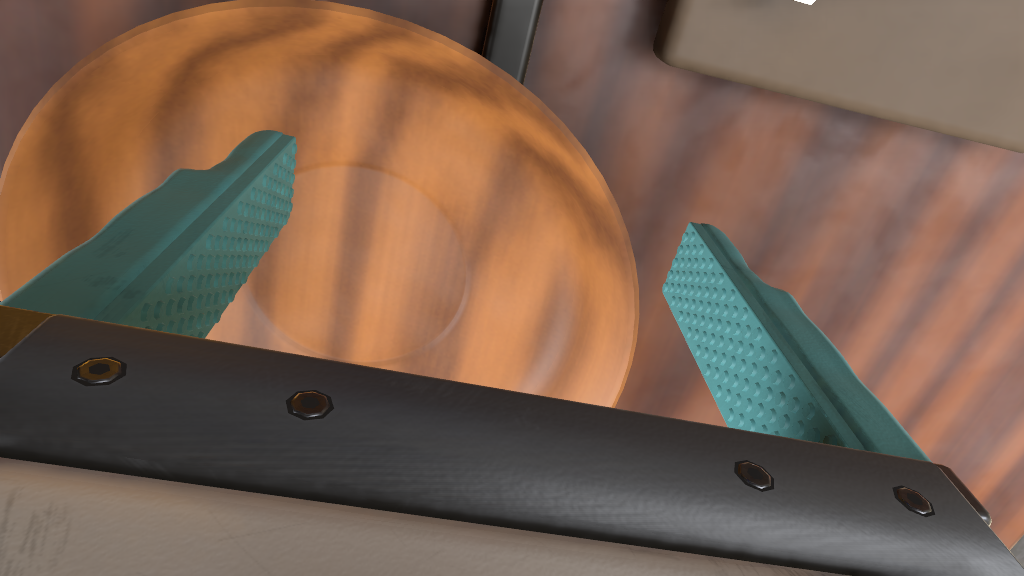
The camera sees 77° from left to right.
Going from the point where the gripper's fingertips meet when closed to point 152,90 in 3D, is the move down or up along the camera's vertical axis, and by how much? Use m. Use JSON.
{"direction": "up", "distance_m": 0.056}

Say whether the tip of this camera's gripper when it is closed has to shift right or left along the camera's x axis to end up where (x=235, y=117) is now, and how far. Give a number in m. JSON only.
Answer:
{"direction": "left", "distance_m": 0.110}

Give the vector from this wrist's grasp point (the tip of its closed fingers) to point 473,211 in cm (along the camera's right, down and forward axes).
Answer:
(-1.2, -1.6, 11.7)

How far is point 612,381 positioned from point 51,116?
238 mm

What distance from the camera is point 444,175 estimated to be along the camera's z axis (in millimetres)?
292

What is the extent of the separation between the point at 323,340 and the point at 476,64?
0.600 feet

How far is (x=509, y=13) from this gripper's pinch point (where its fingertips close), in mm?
119

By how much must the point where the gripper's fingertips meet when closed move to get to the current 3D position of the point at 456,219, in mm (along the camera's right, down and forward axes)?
(-21, -13, 122)

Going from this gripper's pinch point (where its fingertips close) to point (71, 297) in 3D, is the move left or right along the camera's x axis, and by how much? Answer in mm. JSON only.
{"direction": "left", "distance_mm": 56}

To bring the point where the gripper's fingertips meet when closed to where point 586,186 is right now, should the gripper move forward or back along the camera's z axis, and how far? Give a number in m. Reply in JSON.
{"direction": "forward", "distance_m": 0.063}

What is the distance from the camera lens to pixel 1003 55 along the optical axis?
0.262 meters

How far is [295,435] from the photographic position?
6.3cm

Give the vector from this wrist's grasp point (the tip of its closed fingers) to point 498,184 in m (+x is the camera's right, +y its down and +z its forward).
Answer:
(0.000, -0.027, 0.105)

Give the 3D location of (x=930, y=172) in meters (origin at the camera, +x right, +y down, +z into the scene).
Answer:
(0.203, -0.056, 0.313)

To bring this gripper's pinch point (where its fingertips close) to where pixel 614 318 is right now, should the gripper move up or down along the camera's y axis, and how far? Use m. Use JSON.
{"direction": "down", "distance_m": 0.033}

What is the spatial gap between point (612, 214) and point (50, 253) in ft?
0.754

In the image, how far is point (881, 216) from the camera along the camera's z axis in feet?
1.061

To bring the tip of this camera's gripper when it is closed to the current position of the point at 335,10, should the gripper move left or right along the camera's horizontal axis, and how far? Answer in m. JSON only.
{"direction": "left", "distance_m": 0.051}

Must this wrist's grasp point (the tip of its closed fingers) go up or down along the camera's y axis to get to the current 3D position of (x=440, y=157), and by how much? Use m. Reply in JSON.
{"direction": "up", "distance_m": 0.038}

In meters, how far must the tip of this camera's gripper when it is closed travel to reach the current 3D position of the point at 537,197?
0.107
